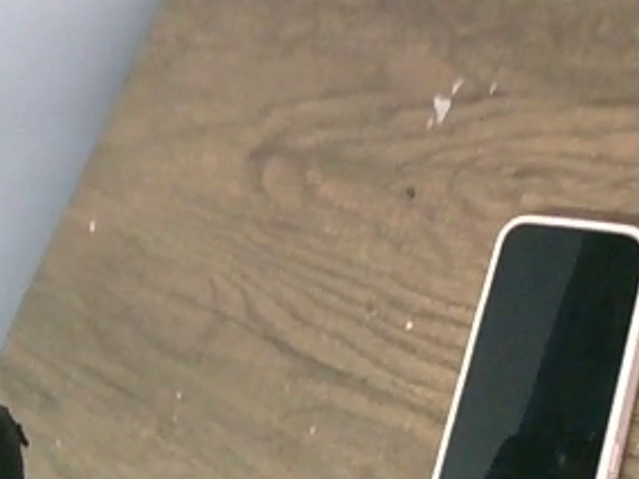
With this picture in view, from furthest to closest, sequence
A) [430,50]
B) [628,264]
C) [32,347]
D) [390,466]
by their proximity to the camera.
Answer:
[32,347] > [430,50] > [390,466] > [628,264]

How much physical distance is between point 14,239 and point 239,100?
27.8 cm

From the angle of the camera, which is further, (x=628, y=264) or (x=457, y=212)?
(x=457, y=212)

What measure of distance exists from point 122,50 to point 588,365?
568mm

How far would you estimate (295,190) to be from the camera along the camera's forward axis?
51.9 centimetres

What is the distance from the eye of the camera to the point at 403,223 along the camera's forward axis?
44.9 centimetres

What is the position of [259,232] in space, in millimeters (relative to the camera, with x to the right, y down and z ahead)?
(-34, -5, 529)

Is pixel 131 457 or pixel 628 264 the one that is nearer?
pixel 628 264

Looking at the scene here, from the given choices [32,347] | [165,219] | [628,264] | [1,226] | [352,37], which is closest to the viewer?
[628,264]

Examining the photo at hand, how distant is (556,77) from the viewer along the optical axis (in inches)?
16.05

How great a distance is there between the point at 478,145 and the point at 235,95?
222mm

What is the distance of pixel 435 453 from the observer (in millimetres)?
392

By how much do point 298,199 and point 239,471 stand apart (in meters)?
0.150

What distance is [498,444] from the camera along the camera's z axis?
1.178 ft

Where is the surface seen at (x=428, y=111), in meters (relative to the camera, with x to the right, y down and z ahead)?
(0.058, -0.068, 0.462)

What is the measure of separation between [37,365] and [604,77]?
45.5 cm

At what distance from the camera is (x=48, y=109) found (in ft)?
2.483

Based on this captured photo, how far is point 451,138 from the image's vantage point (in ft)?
1.456

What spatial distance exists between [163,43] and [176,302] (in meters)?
0.237

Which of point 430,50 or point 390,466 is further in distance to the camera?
point 430,50

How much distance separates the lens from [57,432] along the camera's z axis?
2.000 feet

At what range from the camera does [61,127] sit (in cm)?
76.7

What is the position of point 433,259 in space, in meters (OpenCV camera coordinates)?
(0.056, 0.009, 0.427)
